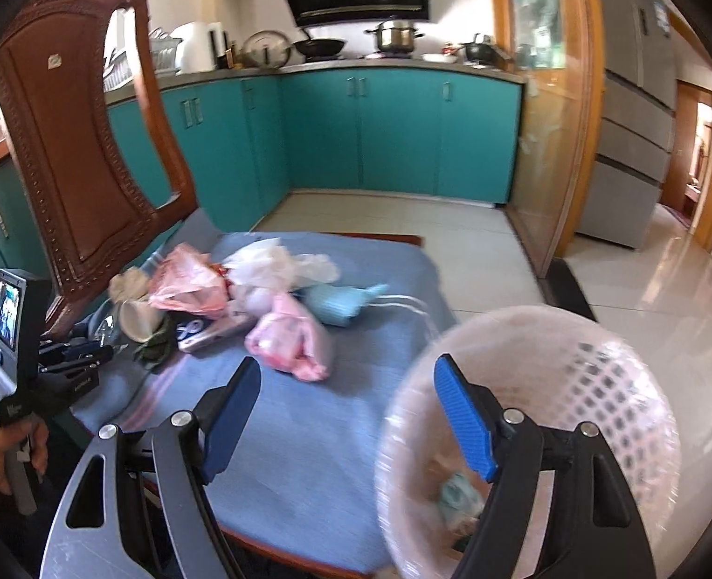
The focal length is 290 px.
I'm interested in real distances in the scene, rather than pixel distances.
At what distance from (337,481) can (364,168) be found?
1.563 m

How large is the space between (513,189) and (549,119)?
541 mm

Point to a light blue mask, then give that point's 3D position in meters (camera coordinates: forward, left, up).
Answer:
(340, 303), at (0.283, 0.016, -0.013)

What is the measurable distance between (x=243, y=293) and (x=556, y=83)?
130.5 centimetres

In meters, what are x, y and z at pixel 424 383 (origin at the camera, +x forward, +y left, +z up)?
(0.184, -0.047, -0.064)

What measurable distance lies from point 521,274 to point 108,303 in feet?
4.254

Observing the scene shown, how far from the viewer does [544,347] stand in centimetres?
23.1

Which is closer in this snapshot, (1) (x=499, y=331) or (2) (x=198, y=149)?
(1) (x=499, y=331)

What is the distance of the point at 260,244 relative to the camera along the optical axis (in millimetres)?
270

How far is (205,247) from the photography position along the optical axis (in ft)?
1.458

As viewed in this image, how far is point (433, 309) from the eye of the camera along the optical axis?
1.054ft

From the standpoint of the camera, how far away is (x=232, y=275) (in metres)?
0.266

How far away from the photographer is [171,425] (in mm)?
64

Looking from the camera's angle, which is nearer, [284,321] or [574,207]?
[284,321]

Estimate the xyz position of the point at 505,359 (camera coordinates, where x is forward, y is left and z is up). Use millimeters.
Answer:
(230, -136, -63)

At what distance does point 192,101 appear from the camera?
2.308 feet

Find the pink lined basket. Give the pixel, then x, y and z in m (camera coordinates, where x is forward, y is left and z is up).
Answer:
(587, 370), at (0.223, -0.247, -0.087)

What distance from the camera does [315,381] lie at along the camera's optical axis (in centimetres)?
24.5
